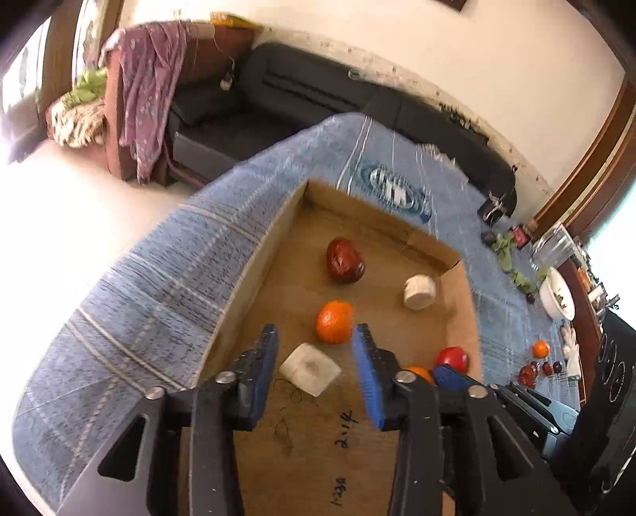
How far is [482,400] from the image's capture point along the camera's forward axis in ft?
0.196

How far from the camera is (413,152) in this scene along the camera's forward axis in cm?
54.0

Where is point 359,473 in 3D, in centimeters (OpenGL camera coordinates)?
(2.9, -14.1, -12.0)

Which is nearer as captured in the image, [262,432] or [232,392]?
[232,392]

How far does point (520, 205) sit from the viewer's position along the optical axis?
1.182m

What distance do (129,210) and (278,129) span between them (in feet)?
2.929

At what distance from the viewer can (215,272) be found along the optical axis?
0.562 ft

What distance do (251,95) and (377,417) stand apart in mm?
1536

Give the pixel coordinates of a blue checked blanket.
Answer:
(139, 286)

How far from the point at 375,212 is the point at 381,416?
0.693 feet

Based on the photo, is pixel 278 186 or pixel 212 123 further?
pixel 212 123

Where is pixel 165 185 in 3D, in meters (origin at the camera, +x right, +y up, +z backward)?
(-0.835, 0.452, -1.120)

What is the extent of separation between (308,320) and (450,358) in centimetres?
12.9

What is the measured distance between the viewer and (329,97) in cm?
107.9

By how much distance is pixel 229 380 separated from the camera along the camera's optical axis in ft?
0.246

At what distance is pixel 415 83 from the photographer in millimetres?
1058

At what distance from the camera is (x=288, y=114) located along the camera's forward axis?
3.780 feet

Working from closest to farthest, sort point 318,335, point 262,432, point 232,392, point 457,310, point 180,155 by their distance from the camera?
point 232,392
point 262,432
point 318,335
point 457,310
point 180,155

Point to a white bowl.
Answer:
[559,294]
